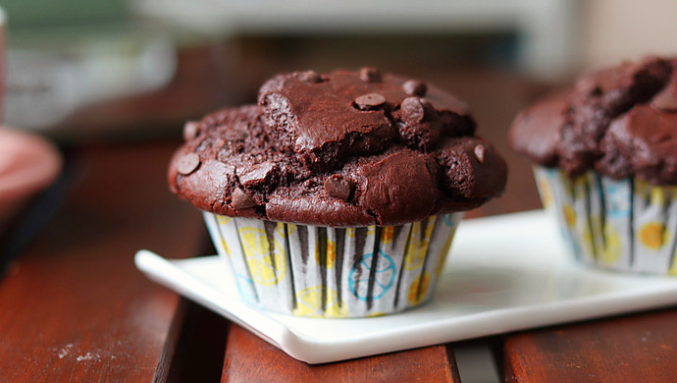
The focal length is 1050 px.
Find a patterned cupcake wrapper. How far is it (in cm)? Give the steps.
Position in the image: (334, 265)
Edge pixels: (220, 253), (443, 265)
Size in the image = √((443 - 220)² + (265 - 253)²) = 223 px
Physical size ≈ 5.5 cm
Depth = focal length × physical size / size in the image = 1050 × 5.5 / 223 = 25.9 cm
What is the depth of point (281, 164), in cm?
24.7
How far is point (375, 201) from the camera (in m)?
0.238
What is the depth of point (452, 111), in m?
0.260
